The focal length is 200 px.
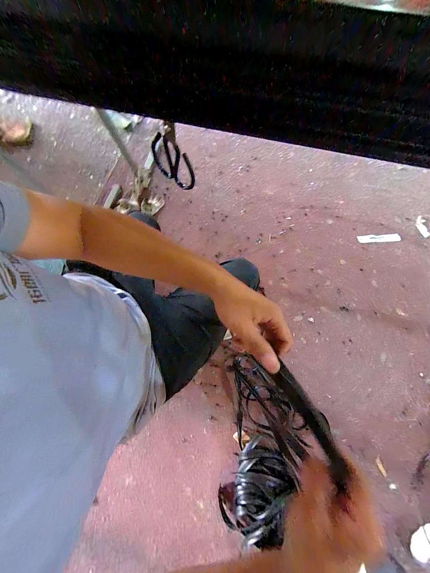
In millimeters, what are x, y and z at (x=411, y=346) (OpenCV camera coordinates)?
(986, 302, 997)

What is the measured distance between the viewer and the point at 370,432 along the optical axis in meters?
0.918

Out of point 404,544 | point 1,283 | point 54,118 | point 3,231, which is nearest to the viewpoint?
point 1,283

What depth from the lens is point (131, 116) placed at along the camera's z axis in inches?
52.21

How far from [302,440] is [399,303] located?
845 millimetres

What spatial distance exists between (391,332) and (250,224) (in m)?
0.927

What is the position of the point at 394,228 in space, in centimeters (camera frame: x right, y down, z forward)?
(103.4, -33.3, 114.2)

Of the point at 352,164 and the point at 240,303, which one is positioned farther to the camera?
the point at 352,164

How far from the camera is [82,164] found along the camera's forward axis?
1300 millimetres

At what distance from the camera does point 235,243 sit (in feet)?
3.768

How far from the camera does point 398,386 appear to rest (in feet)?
3.102

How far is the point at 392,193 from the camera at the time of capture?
119.4 centimetres

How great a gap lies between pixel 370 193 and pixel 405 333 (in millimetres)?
822

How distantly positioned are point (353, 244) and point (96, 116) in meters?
1.764

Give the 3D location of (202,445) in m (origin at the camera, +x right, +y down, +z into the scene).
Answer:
(-0.058, 0.734, 0.915)

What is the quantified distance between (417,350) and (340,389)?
44.7cm

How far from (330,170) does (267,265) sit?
30.01 inches

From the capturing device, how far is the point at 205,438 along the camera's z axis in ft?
3.018

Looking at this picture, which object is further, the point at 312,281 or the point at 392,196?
the point at 392,196

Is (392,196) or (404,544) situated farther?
(392,196)

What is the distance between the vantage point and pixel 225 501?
0.841 m

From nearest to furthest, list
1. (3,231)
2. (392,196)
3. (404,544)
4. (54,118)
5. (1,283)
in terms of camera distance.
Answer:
(1,283), (3,231), (404,544), (392,196), (54,118)

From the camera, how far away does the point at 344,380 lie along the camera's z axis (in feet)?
3.170
